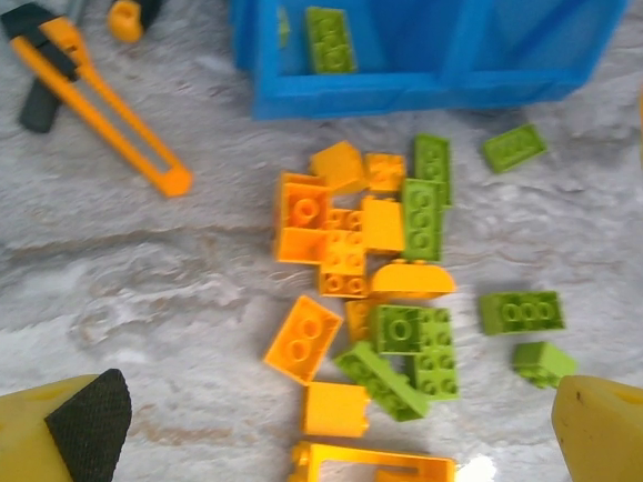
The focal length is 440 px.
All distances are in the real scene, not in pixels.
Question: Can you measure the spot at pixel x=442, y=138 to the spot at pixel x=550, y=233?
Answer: Roughly 0.135 metres

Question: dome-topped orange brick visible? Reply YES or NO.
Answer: YES

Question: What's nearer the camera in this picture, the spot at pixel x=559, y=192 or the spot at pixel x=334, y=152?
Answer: The spot at pixel x=334, y=152

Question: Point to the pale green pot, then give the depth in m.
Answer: I can't answer that: there isn't a pale green pot in the photo.

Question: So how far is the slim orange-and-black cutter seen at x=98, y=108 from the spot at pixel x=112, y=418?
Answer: Roughly 0.257 metres

